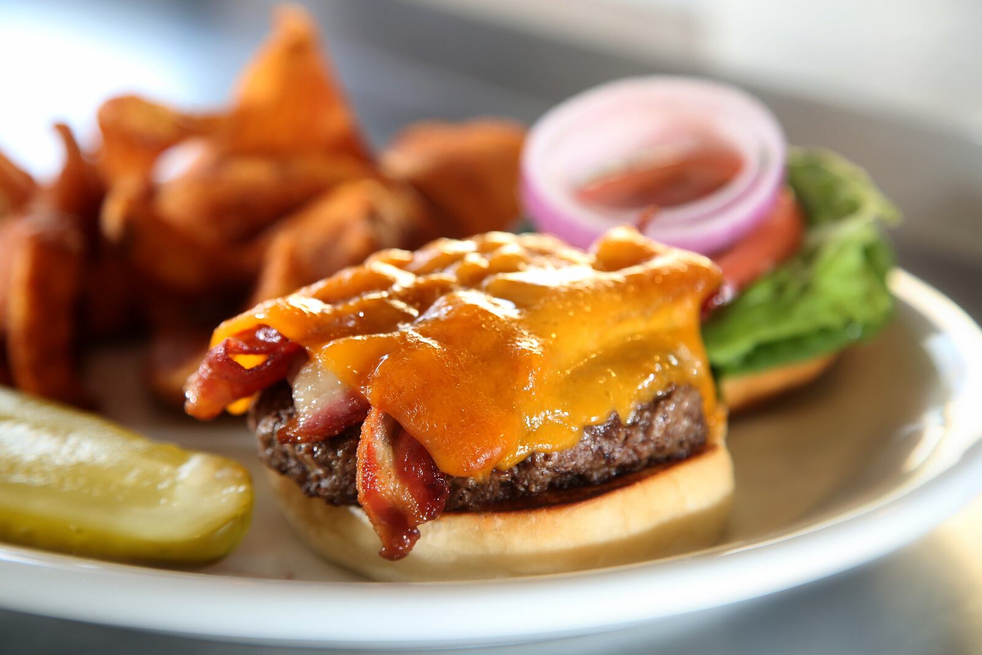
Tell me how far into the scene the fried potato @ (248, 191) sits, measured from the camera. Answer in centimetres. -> 44.2 centimetres
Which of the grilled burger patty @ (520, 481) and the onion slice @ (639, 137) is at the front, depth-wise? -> the grilled burger patty
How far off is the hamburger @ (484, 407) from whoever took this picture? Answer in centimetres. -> 29.2 centimetres
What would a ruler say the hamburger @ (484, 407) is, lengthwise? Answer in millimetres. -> 116 millimetres
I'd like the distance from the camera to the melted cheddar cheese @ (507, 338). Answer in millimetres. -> 300 millimetres
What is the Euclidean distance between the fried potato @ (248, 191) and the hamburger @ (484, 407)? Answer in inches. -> 6.9 inches
